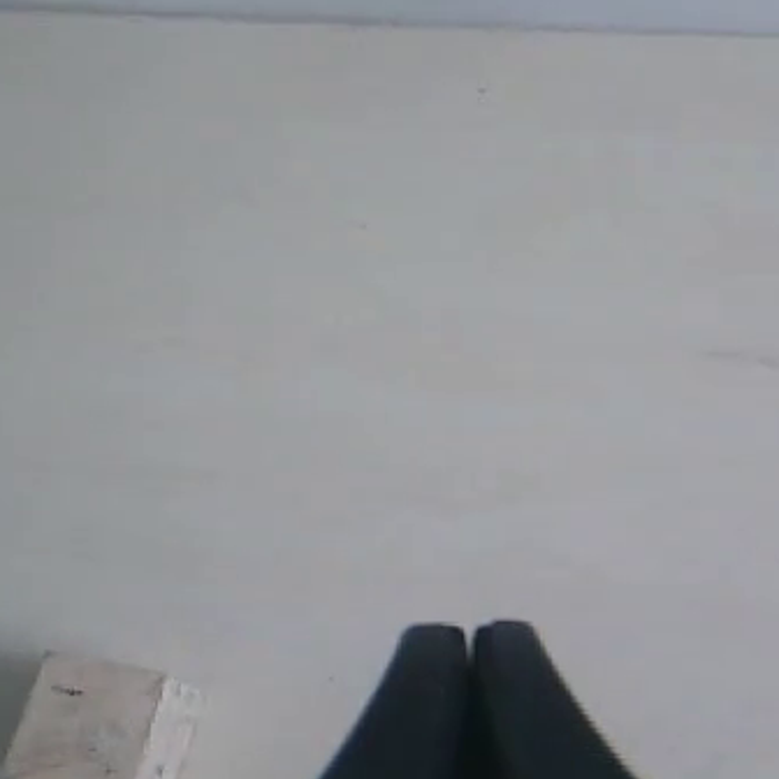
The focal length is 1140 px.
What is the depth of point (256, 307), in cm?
42.9
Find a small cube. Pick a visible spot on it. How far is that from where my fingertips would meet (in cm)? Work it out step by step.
Where the fingertips would meet: at (470, 713), depth ≈ 12.0 cm
Small cube: at (105, 726), depth ≈ 33.6 cm
Ahead = object depth - fingertip depth = 33.6 - 12.0 = 21.6 cm
Right of the fingertips ≈ -10.4 cm
Down from the fingertips ≈ 6.4 cm
Straight-line distance = √(ahead² + right² + down²) = √(21.6² + (-10.4)² + 6.4²) = 24.8 cm
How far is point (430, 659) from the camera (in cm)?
10.2
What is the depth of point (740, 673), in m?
0.359
